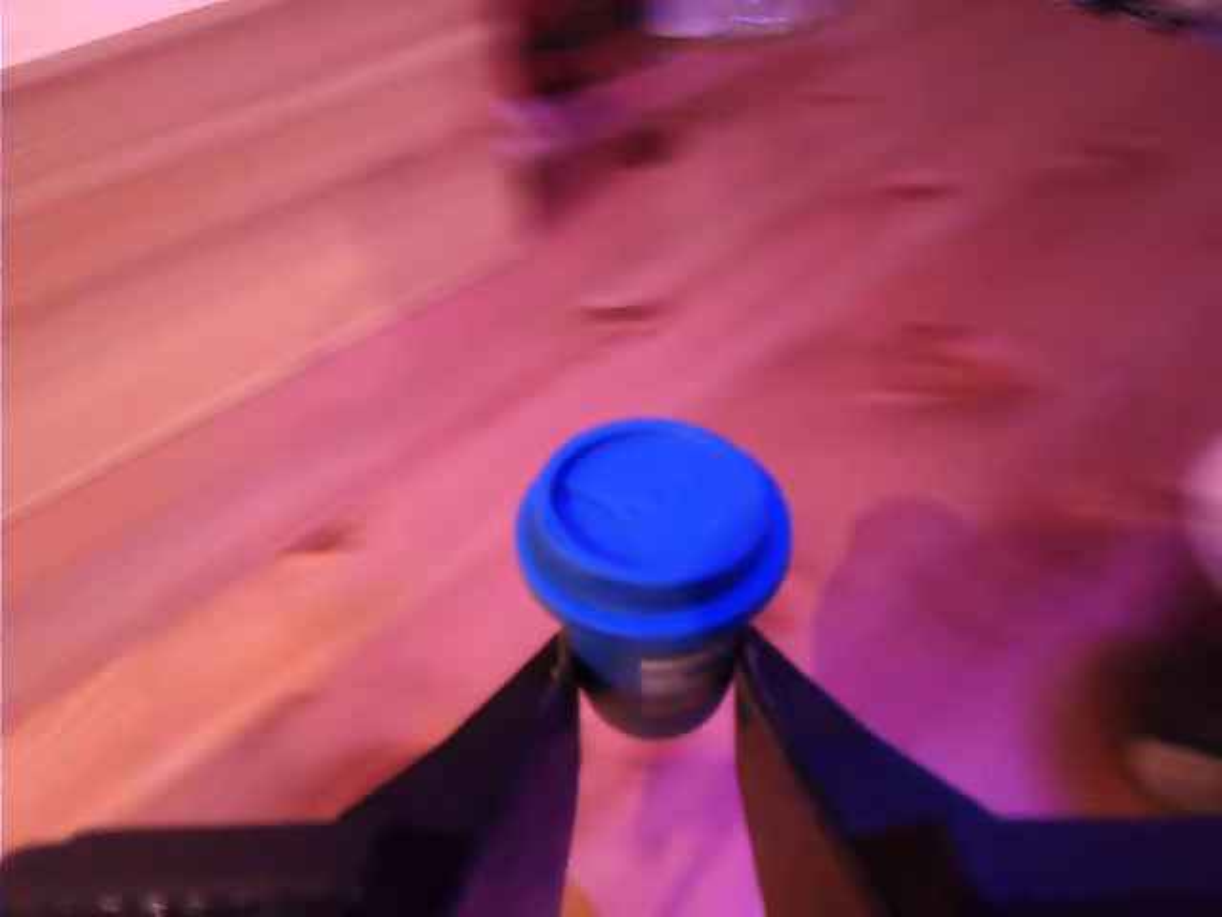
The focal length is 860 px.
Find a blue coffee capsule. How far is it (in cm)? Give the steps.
Location: (655, 545)
Endpoints: (585, 668), (709, 431)
Apparent size = √((709 − 585)² + (668 − 431)²) = 267 px
Actual size ≈ 3.6 cm
Distance = focal length × actual size ÷ apparent size = 860 × 3.6 ÷ 267 = 11.6 cm
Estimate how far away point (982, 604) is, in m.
0.261
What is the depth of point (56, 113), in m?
0.241
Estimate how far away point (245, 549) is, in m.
0.288
